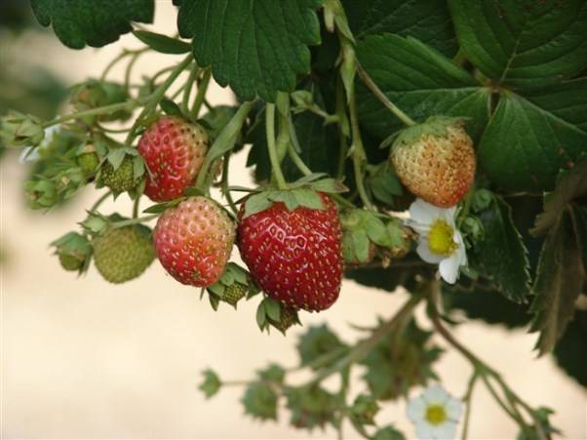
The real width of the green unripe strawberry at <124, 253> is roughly 0.020 metres.
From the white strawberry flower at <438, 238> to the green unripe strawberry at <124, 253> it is 0.099 metres.
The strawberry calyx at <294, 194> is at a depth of 0.467 metres.
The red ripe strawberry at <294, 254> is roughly 0.031 metres across.
